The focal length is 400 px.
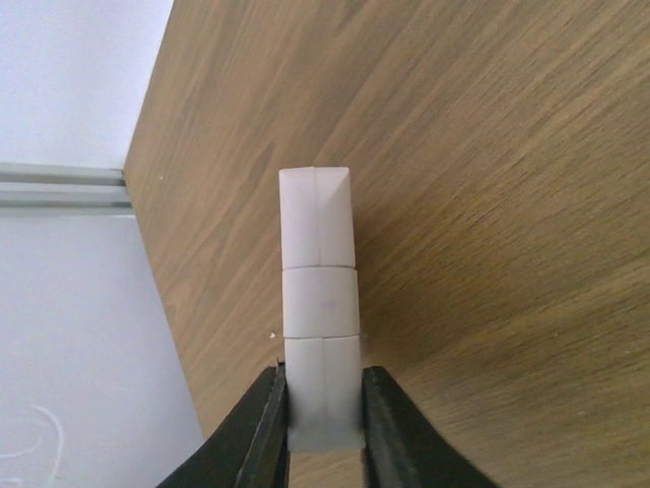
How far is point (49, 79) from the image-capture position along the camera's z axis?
25.8 centimetres

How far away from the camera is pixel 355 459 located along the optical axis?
5.51 inches

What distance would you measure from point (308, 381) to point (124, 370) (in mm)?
254

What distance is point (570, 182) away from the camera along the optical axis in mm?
86

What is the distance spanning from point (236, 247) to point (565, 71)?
0.484 feet

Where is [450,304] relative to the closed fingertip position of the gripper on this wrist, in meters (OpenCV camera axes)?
(0.034, -0.019, 0.014)

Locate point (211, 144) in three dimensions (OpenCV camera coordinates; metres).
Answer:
(-0.057, -0.053, 0.204)

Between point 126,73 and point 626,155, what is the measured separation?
0.982 ft

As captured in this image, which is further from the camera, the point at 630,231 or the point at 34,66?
the point at 34,66

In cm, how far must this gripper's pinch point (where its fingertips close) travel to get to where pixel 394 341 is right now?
3.6

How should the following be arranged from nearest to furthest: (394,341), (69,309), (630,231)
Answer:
(630,231)
(394,341)
(69,309)

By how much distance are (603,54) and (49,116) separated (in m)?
0.33

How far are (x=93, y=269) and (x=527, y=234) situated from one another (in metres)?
0.32

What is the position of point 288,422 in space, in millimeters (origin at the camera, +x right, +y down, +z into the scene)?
(-7, 35, 80)

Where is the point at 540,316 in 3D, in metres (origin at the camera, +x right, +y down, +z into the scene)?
(0.051, 0.016, 0.092)

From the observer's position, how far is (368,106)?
126mm

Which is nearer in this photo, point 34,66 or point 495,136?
point 495,136

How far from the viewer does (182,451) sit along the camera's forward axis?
10.70 inches

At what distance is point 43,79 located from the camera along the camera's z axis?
0.26m

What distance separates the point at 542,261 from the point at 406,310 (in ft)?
0.14

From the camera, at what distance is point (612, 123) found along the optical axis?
0.08 m

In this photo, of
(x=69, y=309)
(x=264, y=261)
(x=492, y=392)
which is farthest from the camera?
(x=69, y=309)

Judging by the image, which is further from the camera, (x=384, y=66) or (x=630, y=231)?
(x=384, y=66)

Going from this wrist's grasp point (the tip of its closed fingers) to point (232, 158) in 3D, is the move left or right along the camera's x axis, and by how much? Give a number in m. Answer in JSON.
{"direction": "left", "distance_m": 0.044}

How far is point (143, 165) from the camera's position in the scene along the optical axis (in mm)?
278

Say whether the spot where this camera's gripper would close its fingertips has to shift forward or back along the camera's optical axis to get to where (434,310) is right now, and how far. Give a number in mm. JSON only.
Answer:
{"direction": "forward", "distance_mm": 18}

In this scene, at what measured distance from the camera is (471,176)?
0.10 meters
